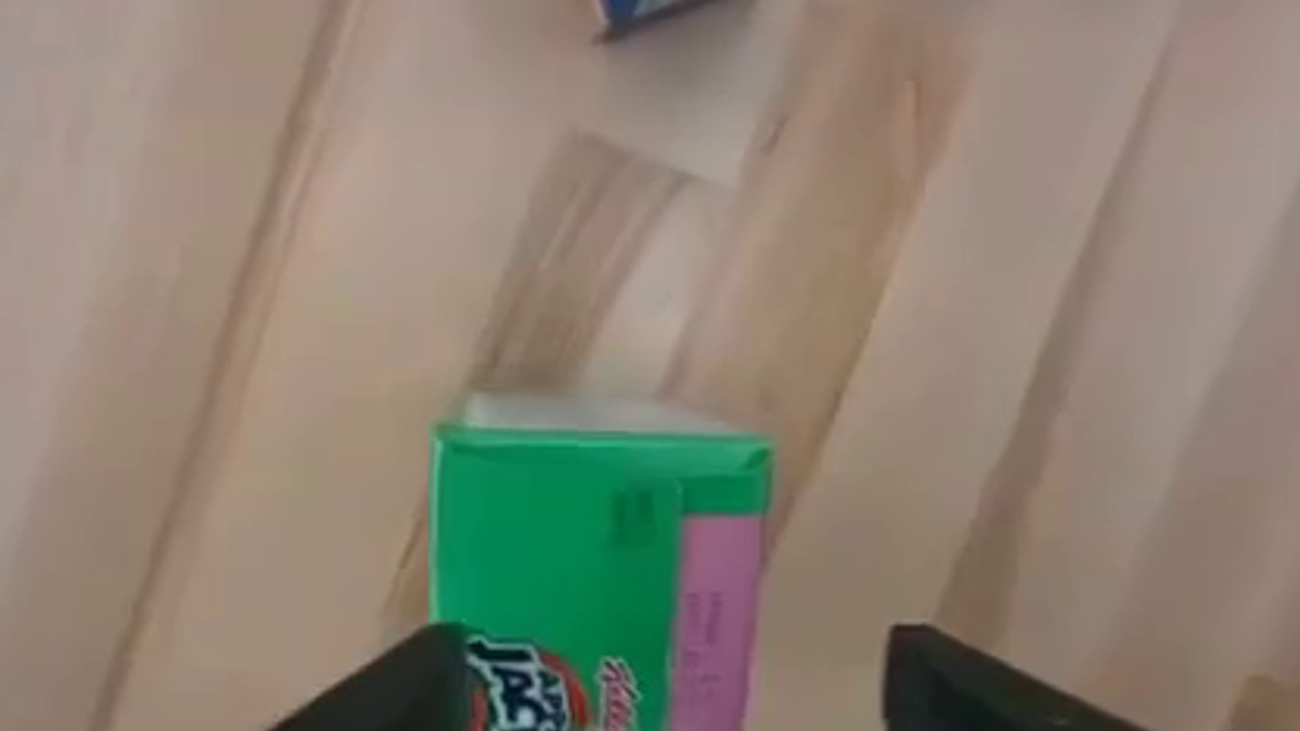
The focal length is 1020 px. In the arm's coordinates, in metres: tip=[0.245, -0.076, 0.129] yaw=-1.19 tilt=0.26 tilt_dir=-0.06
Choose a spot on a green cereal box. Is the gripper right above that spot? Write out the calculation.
Green cereal box: at (595, 495)
Spot straight below the gripper: (647, 619)
Error right in the picture ≈ -0.006 m
Error up in the picture ≈ 0.017 m
Picture right, in the arm's axes = (cos(yaw), sin(yaw)) = (cos(-1.19), sin(-1.19)) = (0.372, -0.928)
Picture up, in the arm's axes = (-sin(yaw), cos(yaw)) = (0.928, 0.372)
Move = error right · picture right + error up · picture up = -0.006 · (0.372, -0.928) + 0.017 · (0.928, 0.372) = (0.014, 0.012) m
Goal = tip + move = (0.245, -0.076) + (0.014, 0.012) = (0.259, -0.064) m
Distance to move = √(0.014² + 0.012²) = 0.018 m
Lined up (within 0.02 m)? 0.018 < 0.02, so yes
